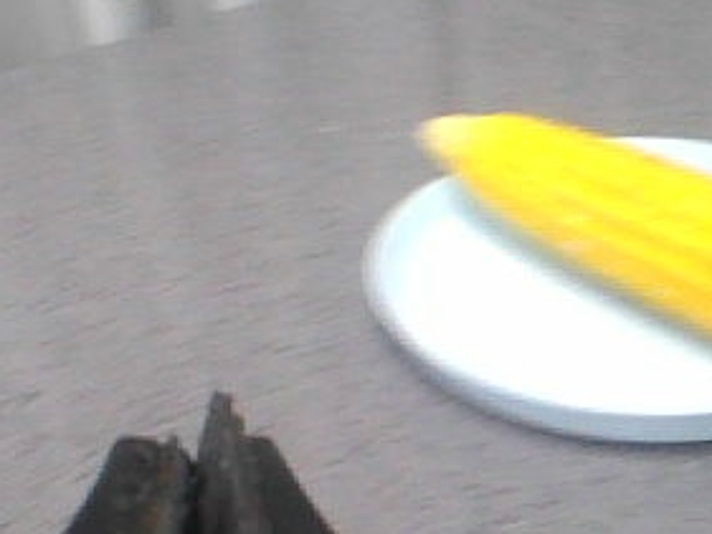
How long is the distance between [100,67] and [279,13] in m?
0.120

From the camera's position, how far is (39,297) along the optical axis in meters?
0.518

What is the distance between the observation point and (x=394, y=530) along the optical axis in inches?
15.21

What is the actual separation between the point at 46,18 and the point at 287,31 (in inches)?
6.05

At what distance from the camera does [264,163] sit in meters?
0.605

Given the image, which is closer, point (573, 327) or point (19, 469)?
point (19, 469)

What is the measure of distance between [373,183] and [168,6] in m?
0.290

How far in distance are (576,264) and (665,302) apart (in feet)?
0.201

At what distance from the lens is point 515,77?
25.99 inches

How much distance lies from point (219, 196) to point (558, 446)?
231 mm

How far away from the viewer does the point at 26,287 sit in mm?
527

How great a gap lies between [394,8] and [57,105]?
215 mm

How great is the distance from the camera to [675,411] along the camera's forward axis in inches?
15.56

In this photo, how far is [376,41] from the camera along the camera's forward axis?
72.0 cm

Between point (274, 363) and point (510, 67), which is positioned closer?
point (274, 363)

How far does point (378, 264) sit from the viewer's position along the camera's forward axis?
477 millimetres

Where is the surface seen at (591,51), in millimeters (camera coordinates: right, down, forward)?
(123, -114, 678)

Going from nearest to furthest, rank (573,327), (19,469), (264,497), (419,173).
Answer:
1. (264,497)
2. (19,469)
3. (573,327)
4. (419,173)

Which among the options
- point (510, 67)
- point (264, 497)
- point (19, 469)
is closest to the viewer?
point (264, 497)

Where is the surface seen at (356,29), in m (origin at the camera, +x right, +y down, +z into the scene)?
(0.000, -0.142, 0.743)

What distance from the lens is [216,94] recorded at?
68.3 cm

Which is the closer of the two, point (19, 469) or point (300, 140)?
point (19, 469)

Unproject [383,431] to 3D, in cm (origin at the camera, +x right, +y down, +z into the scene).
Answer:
(0.9, 5.6, 42.7)
